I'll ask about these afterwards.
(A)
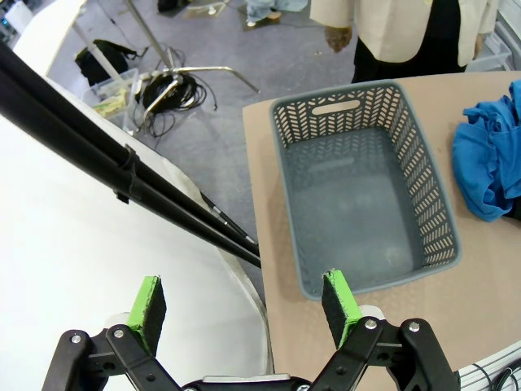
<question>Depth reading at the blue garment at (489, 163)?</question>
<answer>38.9 cm.</answer>
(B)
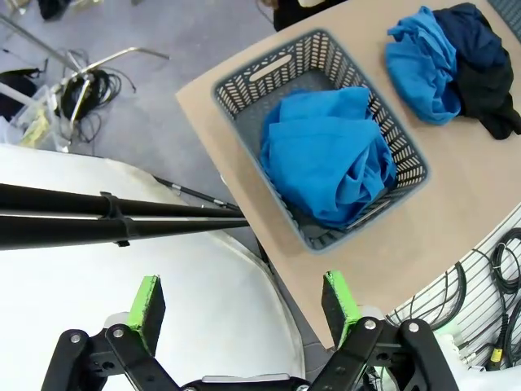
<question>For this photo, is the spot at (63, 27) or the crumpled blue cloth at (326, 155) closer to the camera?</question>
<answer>The crumpled blue cloth at (326, 155) is closest.</answer>
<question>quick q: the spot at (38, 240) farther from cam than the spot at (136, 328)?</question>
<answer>yes</answer>
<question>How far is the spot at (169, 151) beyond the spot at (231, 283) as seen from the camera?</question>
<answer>Approximately 55.4 cm.</answer>
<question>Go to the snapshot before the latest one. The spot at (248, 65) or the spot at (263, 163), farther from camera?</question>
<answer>My answer is the spot at (248, 65).</answer>
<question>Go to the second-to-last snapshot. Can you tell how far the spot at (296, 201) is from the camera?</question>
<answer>The spot at (296, 201) sits about 51.6 cm away.</answer>
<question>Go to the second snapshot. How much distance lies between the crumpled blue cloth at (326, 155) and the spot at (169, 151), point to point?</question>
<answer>Approximately 130.1 cm.</answer>
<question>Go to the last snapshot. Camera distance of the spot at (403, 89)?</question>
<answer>48.6 cm, roughly.</answer>
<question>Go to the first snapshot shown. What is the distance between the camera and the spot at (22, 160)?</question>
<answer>Approximately 45.5 cm.</answer>
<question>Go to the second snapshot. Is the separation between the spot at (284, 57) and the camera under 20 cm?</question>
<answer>no</answer>
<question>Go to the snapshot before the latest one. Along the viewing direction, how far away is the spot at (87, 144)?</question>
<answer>The camera is 25.0 cm from the spot at (87, 144).</answer>
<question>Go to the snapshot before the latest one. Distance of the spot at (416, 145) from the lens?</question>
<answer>Approximately 40.7 cm.</answer>
